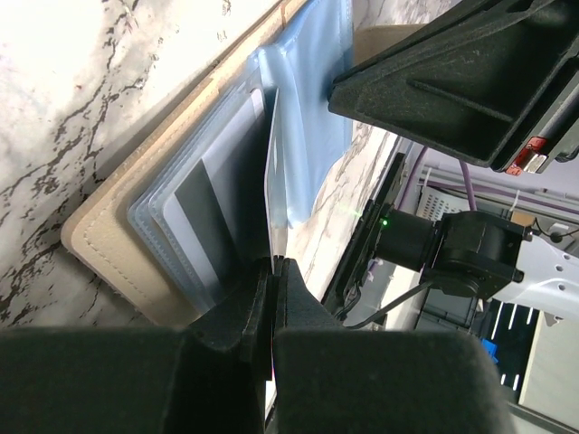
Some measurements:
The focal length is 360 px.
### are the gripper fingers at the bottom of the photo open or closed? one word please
closed

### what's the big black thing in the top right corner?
part of another robot gripper

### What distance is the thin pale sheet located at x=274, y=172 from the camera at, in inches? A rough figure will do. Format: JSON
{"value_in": 5}

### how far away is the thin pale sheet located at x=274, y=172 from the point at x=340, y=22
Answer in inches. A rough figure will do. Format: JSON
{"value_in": 3}

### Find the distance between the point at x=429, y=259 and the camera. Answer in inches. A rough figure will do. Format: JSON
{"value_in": 15}

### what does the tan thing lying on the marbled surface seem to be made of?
it looks like leather or faux leather with stitching along the edge.

